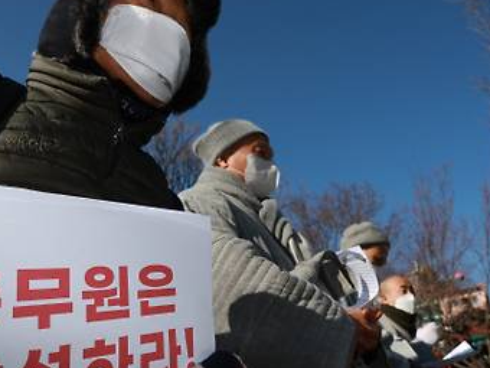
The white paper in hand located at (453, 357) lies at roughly 79.5 in from the camera.
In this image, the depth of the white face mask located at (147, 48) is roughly 43.8 in.
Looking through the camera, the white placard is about 24.9 in away.
